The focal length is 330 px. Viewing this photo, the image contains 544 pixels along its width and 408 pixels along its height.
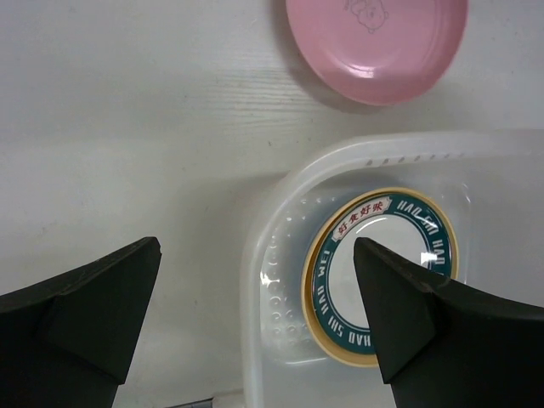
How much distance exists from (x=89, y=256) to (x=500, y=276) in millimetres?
497

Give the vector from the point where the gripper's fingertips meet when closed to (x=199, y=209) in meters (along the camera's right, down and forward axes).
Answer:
(-0.069, -0.015, 0.183)

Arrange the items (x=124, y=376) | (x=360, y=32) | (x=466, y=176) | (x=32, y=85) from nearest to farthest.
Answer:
(x=124, y=376)
(x=32, y=85)
(x=360, y=32)
(x=466, y=176)

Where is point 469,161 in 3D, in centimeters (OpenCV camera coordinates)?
(23.9, -5.7, 40.3)

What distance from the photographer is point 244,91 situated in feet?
1.071

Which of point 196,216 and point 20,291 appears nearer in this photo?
point 20,291

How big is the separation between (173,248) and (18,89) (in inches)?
7.53

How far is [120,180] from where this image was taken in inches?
12.22

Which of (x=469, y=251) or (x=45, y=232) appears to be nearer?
(x=45, y=232)

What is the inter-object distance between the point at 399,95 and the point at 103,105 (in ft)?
0.961

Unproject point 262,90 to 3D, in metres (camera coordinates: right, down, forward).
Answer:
(-0.012, -0.118, 0.330)

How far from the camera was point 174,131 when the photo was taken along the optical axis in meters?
0.316

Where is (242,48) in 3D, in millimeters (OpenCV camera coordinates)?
(-30, -156, 320)

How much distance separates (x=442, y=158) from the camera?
22.7 cm

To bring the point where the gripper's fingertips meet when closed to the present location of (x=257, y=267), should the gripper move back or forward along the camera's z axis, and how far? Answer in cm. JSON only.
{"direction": "forward", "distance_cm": 5.6}

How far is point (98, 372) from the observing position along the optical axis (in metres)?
0.095

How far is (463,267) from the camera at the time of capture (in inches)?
16.57

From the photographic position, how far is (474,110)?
15.51 inches

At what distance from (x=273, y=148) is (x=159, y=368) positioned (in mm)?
259

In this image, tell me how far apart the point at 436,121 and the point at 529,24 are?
0.167m

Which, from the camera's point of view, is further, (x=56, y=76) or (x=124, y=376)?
(x=56, y=76)

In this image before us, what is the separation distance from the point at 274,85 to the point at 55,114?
7.96 inches

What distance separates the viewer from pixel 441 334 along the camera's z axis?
2.98 inches

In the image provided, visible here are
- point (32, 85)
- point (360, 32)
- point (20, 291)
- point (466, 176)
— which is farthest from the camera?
point (466, 176)

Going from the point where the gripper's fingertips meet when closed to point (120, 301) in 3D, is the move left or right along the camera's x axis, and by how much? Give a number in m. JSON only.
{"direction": "left", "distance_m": 0.045}

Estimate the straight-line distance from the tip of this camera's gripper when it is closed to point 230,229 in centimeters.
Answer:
19.7

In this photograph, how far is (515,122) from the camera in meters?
0.411
